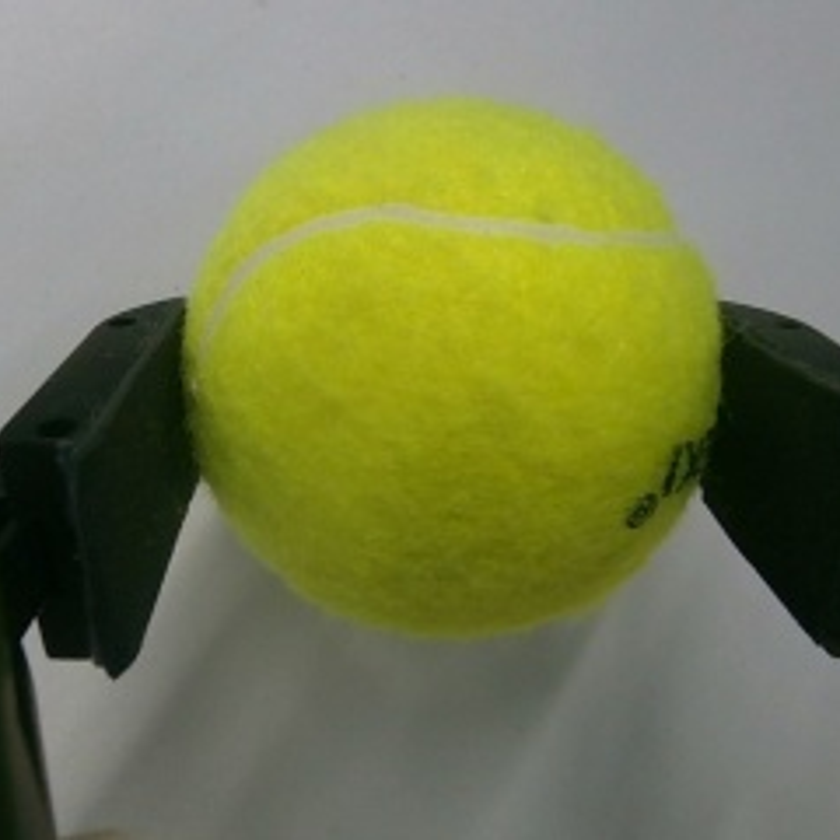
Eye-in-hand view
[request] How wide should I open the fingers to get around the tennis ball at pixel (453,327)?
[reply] 6.5 centimetres.
